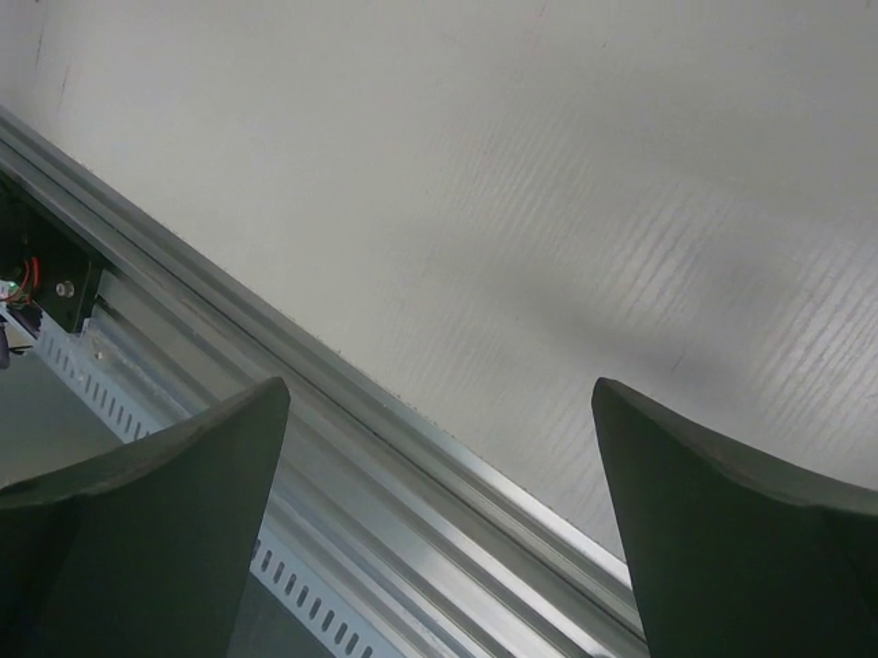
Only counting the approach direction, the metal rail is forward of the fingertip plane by 0.007 m.
